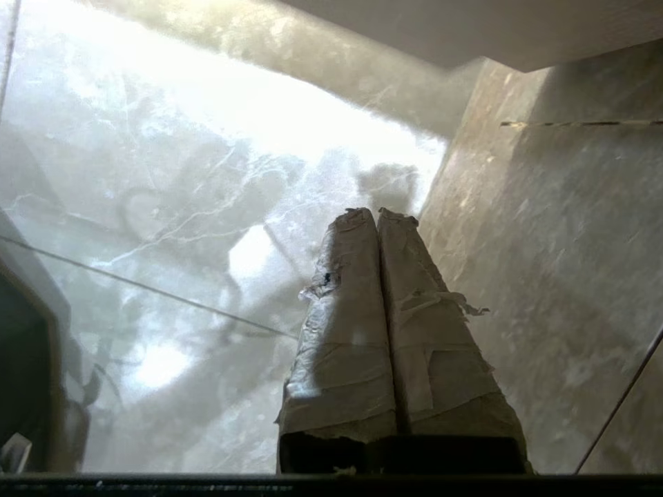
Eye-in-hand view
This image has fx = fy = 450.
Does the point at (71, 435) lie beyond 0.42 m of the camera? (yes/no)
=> yes
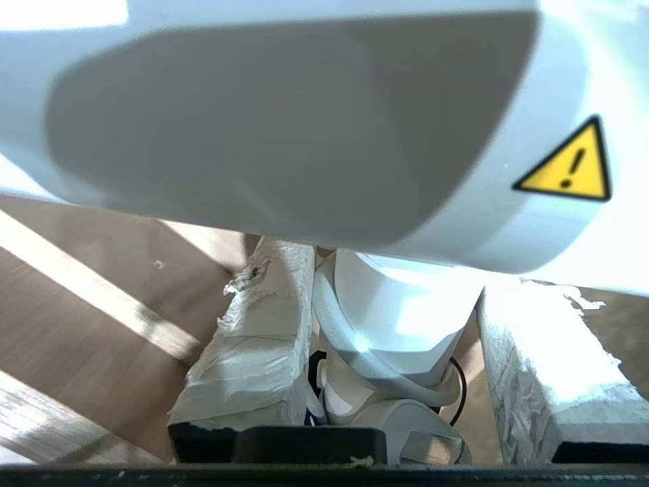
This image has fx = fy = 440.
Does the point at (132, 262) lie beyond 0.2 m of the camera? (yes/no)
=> yes
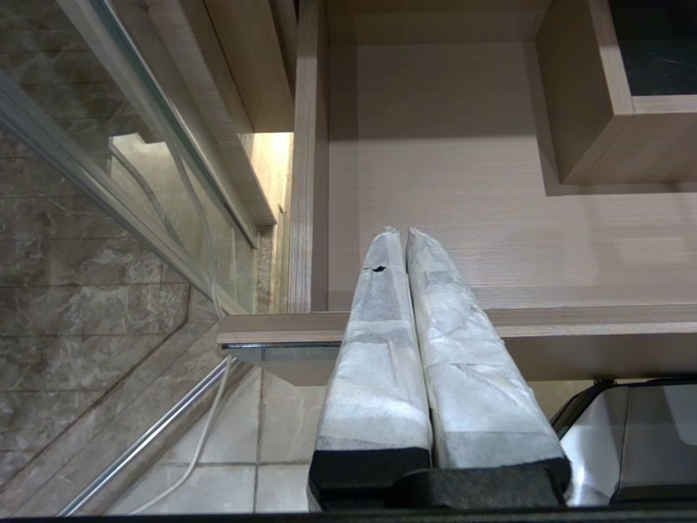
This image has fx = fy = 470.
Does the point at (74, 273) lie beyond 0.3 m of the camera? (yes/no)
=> yes
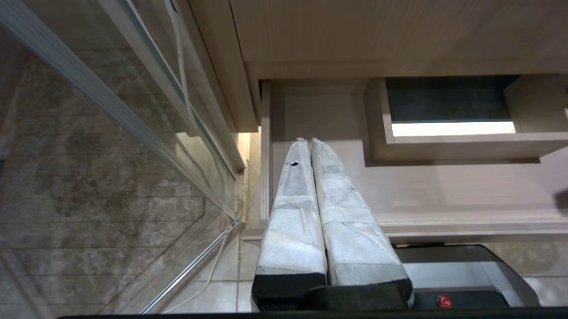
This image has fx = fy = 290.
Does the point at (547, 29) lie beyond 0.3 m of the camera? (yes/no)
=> yes
